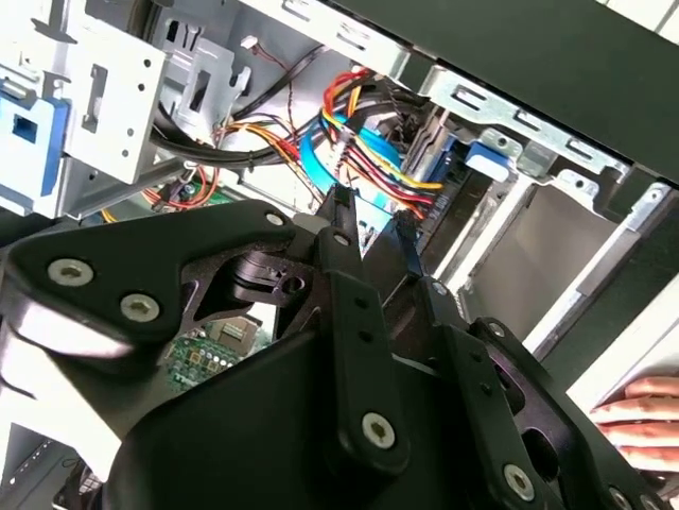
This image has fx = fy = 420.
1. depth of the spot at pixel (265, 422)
~2.6 inches
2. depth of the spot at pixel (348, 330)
~3.2 inches
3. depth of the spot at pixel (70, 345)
~2.5 inches
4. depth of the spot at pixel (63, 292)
~2.5 inches
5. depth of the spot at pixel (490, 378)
~3.5 inches
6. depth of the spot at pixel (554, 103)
~5.8 inches
